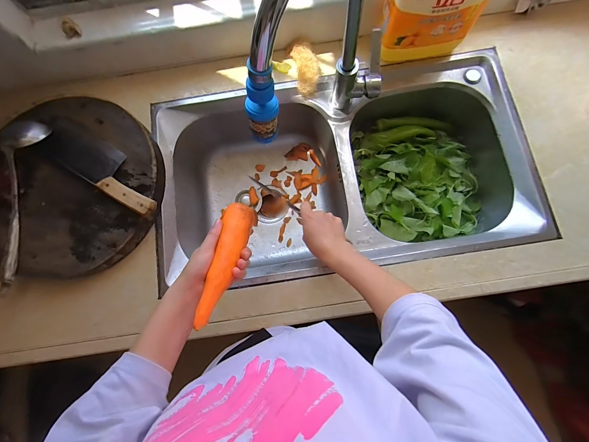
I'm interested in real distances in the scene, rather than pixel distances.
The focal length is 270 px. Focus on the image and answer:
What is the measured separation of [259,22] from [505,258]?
1.862 ft

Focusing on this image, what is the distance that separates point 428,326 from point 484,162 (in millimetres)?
568

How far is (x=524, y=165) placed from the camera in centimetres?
55.4

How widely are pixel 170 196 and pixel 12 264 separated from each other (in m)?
0.30

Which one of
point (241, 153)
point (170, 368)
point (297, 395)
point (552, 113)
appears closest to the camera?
point (297, 395)

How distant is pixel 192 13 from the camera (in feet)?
1.78

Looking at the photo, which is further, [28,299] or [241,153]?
[241,153]

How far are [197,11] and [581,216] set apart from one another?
2.788 ft

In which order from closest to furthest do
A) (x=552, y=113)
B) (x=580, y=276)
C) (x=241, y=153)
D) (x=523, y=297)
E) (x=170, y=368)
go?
1. (x=170, y=368)
2. (x=580, y=276)
3. (x=552, y=113)
4. (x=241, y=153)
5. (x=523, y=297)

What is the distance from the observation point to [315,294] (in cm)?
52.0

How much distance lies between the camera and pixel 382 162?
0.67m

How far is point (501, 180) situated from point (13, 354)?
1.07 m

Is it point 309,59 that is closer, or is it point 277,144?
point 309,59

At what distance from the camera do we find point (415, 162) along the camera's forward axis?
68.4 cm

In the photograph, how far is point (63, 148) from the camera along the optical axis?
549 mm

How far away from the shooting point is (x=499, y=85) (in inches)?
23.35

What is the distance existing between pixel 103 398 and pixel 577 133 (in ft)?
2.94

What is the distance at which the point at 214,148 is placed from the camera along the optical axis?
0.76 metres

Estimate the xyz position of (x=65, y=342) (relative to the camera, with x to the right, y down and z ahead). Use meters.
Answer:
(-0.445, 0.235, 0.531)

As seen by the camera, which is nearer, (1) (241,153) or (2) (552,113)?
(2) (552,113)

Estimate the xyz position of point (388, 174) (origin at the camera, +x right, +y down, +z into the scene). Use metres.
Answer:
(0.228, -0.112, 0.667)

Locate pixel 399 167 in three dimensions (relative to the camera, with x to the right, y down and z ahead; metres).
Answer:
(0.252, -0.127, 0.655)

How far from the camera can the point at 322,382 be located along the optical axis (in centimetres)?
28.8
